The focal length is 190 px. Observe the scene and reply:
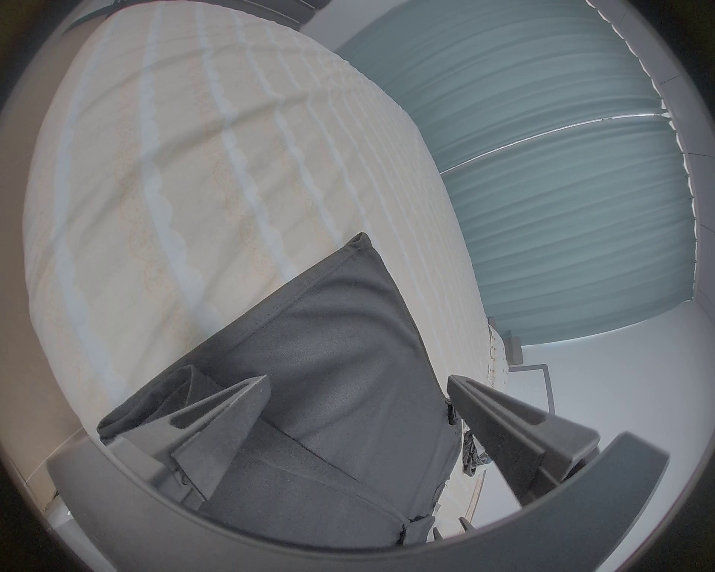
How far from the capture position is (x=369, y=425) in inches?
7.40

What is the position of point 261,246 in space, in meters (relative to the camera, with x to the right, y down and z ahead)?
(-0.079, -0.033, 0.149)

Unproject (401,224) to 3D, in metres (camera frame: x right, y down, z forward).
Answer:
(0.088, -0.122, 0.366)

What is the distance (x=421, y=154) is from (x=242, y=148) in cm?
87.3

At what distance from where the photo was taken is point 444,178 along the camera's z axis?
1.307 m

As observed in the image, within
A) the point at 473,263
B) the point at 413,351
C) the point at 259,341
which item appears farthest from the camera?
the point at 473,263

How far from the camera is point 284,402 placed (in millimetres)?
126

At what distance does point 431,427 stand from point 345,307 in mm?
309

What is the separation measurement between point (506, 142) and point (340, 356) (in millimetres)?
1698

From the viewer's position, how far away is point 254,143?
153 millimetres

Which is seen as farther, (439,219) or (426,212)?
(439,219)

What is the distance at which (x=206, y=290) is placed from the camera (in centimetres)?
11.1

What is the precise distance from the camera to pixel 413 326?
0.984ft

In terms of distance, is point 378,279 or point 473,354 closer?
point 378,279

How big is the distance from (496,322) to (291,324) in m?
2.003

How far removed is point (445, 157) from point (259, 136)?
1.557 m

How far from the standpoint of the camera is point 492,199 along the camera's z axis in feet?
3.866

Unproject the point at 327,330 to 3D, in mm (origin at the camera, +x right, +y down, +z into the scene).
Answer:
(-27, 41, 175)

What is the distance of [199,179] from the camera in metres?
0.113

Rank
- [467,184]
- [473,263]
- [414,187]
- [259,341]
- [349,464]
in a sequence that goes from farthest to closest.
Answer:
[473,263] → [467,184] → [414,187] → [349,464] → [259,341]

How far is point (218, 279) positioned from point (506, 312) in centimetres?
201.1

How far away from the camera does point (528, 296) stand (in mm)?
1302

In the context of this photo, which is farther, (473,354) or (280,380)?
(473,354)
